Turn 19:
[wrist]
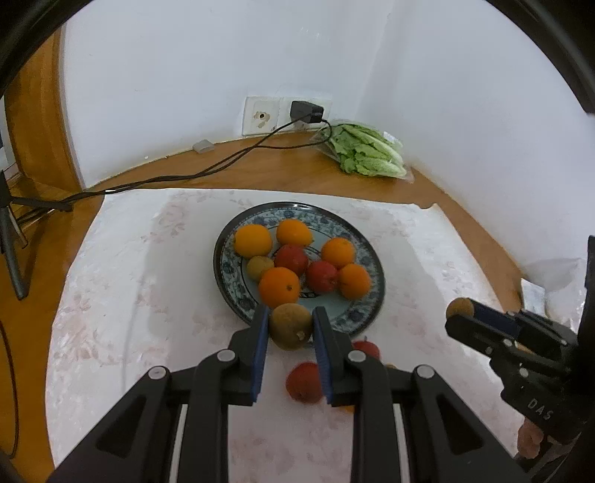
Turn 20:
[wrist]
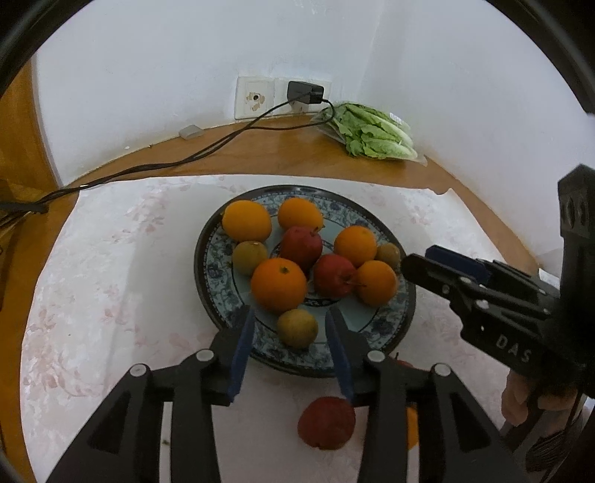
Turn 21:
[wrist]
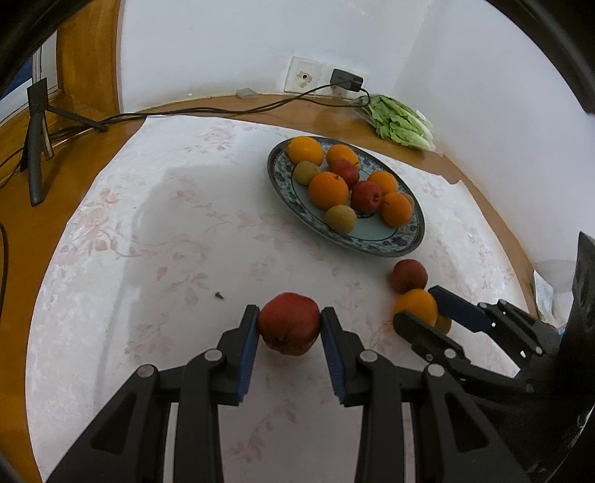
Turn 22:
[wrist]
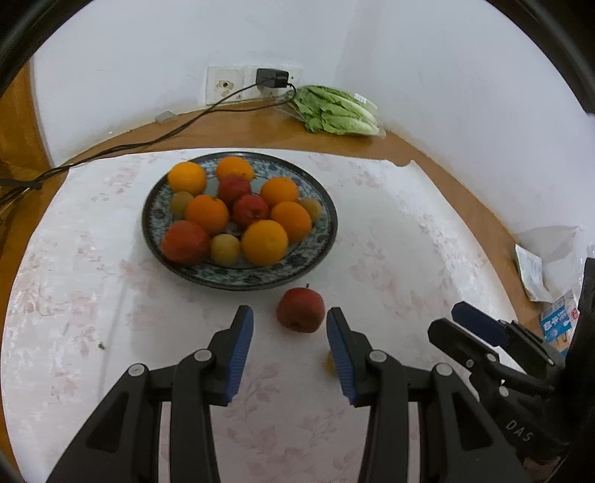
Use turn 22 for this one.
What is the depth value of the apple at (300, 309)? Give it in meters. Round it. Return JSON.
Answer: {"answer_m": 0.14}
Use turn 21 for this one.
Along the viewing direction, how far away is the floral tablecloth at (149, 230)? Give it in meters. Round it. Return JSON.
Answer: {"answer_m": 0.15}
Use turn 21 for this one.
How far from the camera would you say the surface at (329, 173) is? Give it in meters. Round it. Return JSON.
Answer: {"answer_m": 0.18}
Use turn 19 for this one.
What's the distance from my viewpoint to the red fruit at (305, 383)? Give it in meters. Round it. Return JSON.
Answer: {"answer_m": 0.14}
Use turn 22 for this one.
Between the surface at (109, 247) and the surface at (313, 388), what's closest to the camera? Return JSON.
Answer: {"answer": "surface at (313, 388)"}
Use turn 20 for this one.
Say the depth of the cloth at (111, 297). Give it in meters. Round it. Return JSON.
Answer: {"answer_m": 0.13}
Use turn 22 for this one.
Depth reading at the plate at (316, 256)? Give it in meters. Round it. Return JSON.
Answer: {"answer_m": 0.17}
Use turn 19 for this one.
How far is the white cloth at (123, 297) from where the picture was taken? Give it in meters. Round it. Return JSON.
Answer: {"answer_m": 0.17}
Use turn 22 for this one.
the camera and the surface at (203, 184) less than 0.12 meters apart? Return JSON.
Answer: {"answer": false}
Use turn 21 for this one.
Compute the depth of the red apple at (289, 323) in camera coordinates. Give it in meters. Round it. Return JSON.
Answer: {"answer_m": 0.10}
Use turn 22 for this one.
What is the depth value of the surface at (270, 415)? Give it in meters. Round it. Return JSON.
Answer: {"answer_m": 0.11}
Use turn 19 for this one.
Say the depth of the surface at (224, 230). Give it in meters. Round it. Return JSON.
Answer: {"answer_m": 0.22}
